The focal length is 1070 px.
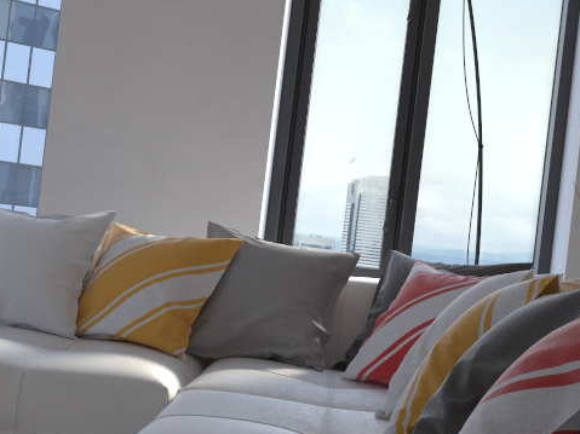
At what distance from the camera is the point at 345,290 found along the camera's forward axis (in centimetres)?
376

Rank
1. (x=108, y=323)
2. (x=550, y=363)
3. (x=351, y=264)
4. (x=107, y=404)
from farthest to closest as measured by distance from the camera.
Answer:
1. (x=351, y=264)
2. (x=108, y=323)
3. (x=107, y=404)
4. (x=550, y=363)

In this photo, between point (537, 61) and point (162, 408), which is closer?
point (162, 408)

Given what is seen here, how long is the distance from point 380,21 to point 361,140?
1.90ft

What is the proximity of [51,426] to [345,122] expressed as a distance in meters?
2.66

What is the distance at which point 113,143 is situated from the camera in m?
4.74

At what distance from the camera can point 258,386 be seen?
116 inches

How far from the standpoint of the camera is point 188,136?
472 centimetres

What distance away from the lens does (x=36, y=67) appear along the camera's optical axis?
5.24 meters

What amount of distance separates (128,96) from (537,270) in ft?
6.58

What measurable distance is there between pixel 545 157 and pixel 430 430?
11.2 ft

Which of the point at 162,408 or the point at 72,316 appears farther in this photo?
the point at 72,316

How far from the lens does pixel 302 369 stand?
3.39 meters

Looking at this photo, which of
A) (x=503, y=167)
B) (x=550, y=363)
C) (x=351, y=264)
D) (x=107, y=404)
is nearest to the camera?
(x=550, y=363)

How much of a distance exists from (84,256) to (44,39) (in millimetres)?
1976

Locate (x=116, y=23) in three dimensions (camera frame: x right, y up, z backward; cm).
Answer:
(-77, 87, -475)

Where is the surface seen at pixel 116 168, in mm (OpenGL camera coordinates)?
(-771, 216, -4734)

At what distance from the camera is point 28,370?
2906 mm

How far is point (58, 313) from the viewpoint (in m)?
3.47

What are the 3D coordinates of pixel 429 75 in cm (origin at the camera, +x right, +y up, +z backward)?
(64, 65, -501)

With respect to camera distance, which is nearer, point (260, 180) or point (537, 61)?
point (260, 180)

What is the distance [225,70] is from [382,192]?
98 cm

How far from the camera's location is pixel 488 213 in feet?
16.8
